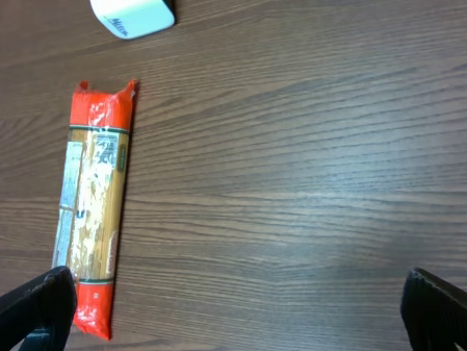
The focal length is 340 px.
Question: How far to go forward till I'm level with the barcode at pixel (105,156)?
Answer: 29.5 cm

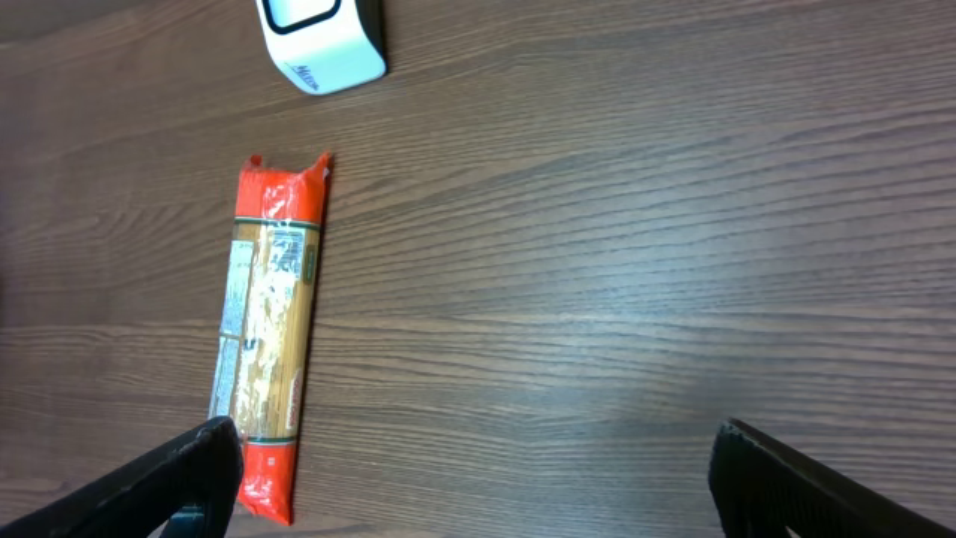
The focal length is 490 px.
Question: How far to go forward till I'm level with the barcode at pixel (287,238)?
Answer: 30.6 cm

